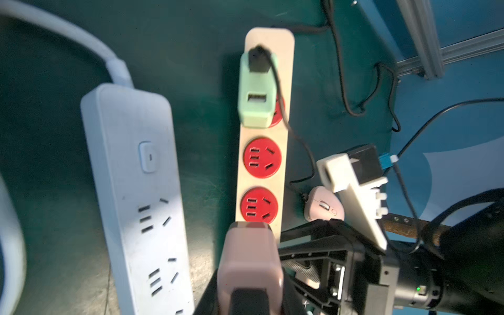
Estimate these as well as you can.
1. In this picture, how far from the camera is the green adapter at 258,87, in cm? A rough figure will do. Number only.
13
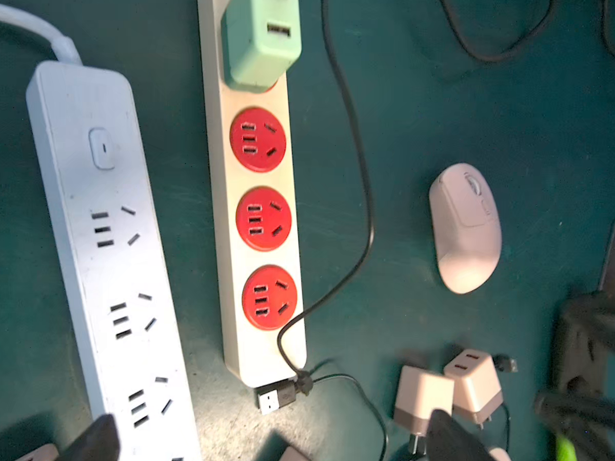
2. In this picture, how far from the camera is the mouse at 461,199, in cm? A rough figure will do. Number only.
29
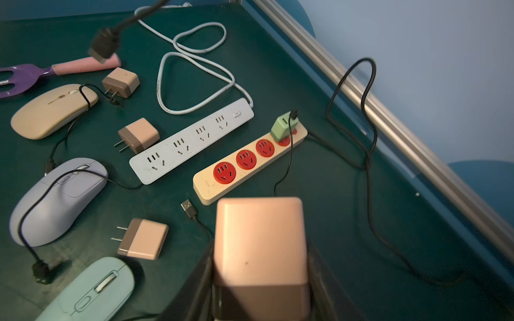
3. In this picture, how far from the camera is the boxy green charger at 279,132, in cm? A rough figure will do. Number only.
34
